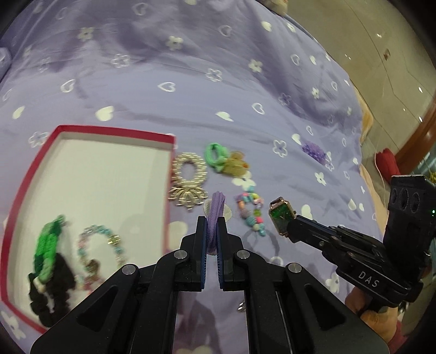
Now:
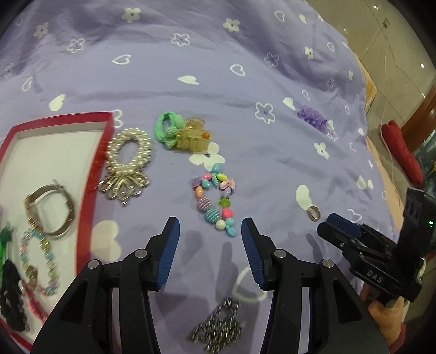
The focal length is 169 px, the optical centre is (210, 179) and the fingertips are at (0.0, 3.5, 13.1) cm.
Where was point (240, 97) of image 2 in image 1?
[261, 134]
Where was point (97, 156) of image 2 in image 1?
[168, 172]
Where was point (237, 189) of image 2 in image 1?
[265, 205]
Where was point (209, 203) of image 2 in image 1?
[248, 213]
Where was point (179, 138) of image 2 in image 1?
[228, 165]
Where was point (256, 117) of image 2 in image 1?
[274, 152]
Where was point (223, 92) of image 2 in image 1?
[249, 129]
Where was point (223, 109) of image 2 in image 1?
[251, 144]
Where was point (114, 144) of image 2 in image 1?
[178, 163]
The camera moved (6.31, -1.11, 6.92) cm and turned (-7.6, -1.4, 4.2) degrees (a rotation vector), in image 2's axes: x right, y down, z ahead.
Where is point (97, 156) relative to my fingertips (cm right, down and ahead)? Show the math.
In image 1: (168, 172)
Lens distortion: too large to triangulate
Estimated depth: about 13.6 cm
Right of the camera: about -11.0 cm
Down from the camera: about -2.2 cm
From the fingertips = (right, down, depth) - fingertips = (-11.0, -2.2, 13.6) - (0.0, 3.5, 13.1) = (-11.0, -5.7, 0.5) cm
Would closing now pinch that exact spot? no
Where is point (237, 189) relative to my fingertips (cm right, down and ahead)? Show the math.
In image 1: (265, 205)
Lens distortion: too large to triangulate
Estimated depth: about 18.6 cm
Right of the camera = (x - centre x) * depth / focal length = (237 - 210) * 18.6 / 169 = 3.0 cm
Down from the camera = (y - centre y) * depth / focal length = (189 - 179) * 18.6 / 169 = 1.1 cm
From the fingertips = (right, down, depth) - fingertips = (3.0, 1.1, 18.6) - (0.0, 3.5, 13.1) = (3.0, -2.4, 5.5) cm
Would closing now pinch that exact spot? no
